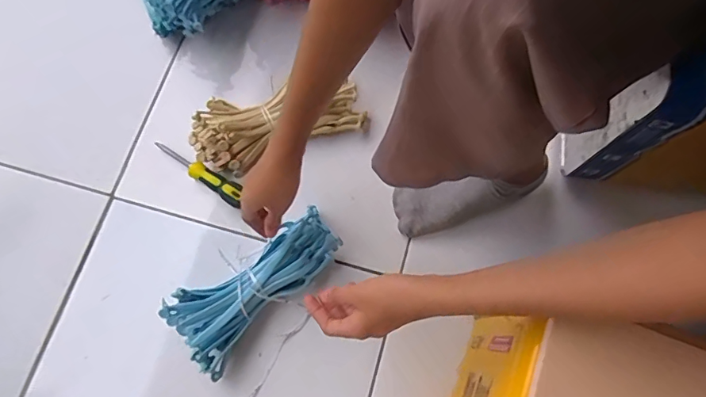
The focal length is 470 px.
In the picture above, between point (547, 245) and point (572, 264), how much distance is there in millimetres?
340

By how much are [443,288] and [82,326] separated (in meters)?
0.464

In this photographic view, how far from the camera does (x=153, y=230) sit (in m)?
0.618

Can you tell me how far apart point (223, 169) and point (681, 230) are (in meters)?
0.508

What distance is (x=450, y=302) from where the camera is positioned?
362mm

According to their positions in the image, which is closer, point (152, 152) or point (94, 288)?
point (94, 288)

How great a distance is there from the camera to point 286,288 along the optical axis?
0.571 metres

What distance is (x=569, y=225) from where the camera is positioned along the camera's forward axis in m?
0.636

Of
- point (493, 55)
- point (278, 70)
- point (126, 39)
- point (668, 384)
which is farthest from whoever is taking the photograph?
point (126, 39)

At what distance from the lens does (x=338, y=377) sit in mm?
581

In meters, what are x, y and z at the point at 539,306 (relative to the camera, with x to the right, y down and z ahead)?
(0.127, 0.073, 0.318)

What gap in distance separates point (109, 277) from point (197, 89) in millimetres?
330

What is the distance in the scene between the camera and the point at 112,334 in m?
0.596

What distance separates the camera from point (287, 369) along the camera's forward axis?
57.8 cm

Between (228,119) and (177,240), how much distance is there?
0.173 m

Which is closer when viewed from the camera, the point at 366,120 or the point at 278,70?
the point at 366,120

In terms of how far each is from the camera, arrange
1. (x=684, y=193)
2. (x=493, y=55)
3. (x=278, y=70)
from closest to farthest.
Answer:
1. (x=493, y=55)
2. (x=684, y=193)
3. (x=278, y=70)

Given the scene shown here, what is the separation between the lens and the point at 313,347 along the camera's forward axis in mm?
588

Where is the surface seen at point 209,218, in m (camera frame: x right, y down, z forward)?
(-0.189, 0.026, 0.623)

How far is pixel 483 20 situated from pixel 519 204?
0.403 meters

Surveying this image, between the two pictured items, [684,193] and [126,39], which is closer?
[684,193]

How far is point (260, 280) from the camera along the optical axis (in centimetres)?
55.9

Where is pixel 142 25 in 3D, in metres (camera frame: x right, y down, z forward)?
(-0.436, -0.358, 0.978)
